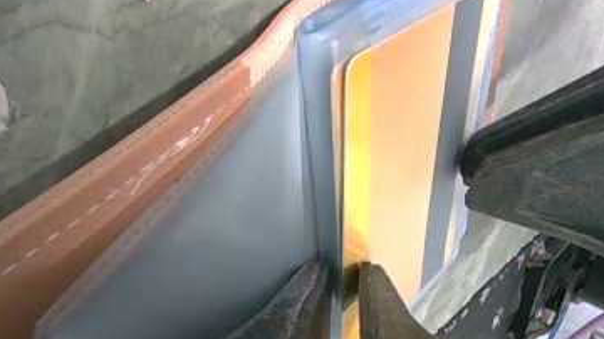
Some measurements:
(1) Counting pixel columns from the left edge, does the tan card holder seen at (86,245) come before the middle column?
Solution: yes
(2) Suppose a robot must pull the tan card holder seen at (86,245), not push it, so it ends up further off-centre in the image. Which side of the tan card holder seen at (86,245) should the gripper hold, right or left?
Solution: left
